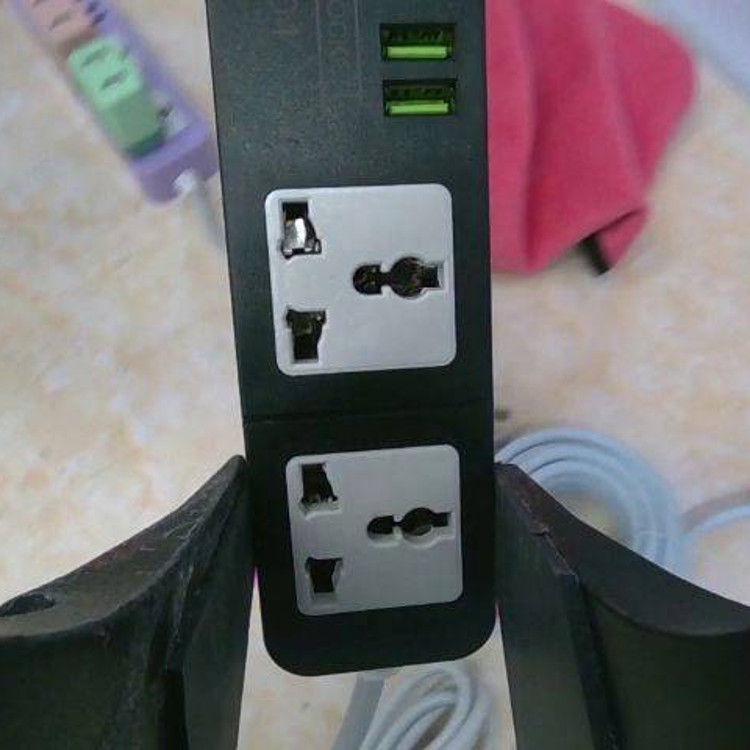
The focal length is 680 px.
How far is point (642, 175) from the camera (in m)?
0.407
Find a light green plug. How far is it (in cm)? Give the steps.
Location: (108, 74)
Edge pixels: (93, 110), (146, 82)
Span in the image = sqrt((146 - 93)^2 + (110 - 82)^2) = 60 px
Actual span ≈ 3.0 cm
Depth = focal length * actual span / span in the image = 680 * 3.0 / 60 = 34.0 cm
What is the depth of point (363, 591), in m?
0.130
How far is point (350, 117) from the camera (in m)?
0.118
